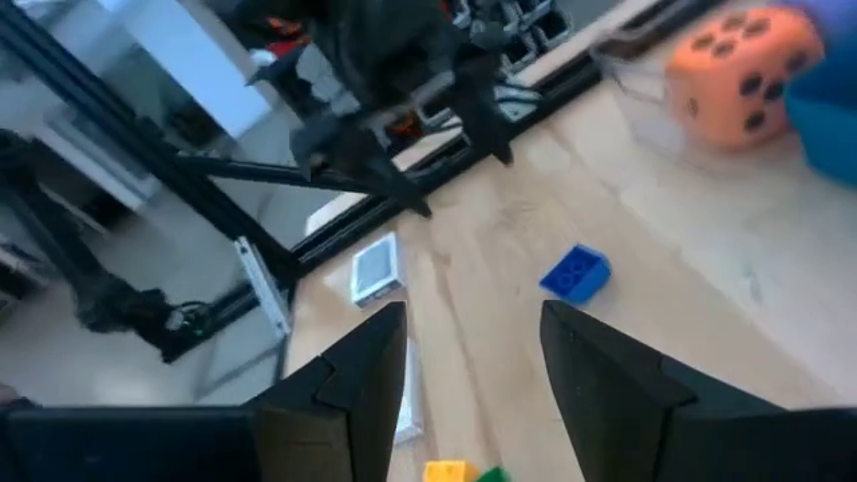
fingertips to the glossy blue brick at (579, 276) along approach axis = 219 mm
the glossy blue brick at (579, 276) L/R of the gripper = right
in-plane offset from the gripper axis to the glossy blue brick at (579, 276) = right by 109 mm and down by 90 mm
